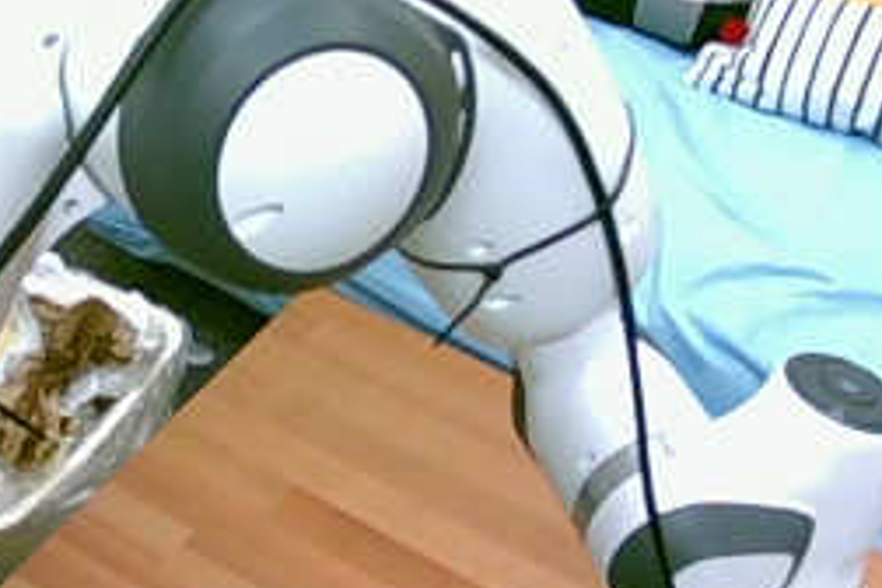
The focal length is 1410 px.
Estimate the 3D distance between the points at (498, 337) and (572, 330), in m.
0.031
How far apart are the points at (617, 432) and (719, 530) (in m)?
0.082
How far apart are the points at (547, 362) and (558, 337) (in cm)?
1.8
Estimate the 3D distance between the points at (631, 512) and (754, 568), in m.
0.067
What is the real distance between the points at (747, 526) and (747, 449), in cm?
4.2
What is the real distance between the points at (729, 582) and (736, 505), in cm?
4.1
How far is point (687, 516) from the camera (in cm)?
72.5
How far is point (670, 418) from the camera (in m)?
0.773
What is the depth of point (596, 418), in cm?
78.4
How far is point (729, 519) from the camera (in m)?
0.722
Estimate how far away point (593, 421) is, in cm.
78.5
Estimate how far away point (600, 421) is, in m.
0.782
